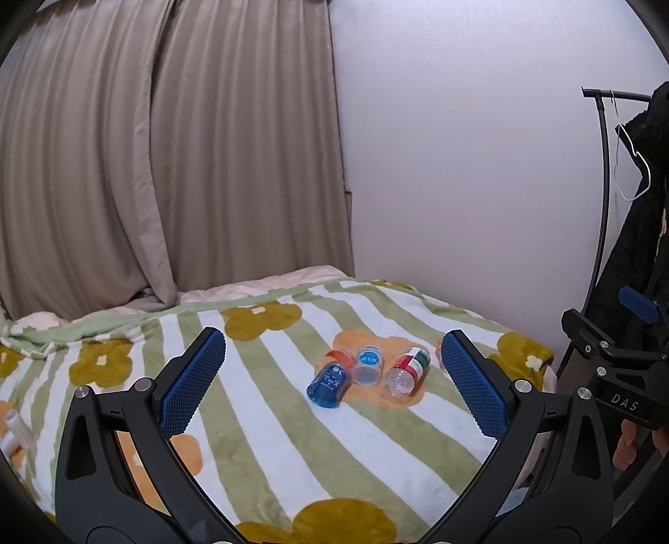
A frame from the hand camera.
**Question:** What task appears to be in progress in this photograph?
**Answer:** Picking up plastic bottles

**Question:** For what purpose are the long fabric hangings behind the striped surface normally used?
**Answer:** Curtains are normally used to cover a window and block light or provide privacy.

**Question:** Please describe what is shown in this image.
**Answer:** A black gripper with blue pads is held above a green and white striped, flower-patterned cloth on which small plastic bottles lie, with beige curtains, a pale wall and a clothes rack behind.

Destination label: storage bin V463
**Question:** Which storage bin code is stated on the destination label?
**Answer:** V463

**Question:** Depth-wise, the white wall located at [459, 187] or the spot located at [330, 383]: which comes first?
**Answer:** spot located at [330, 383]

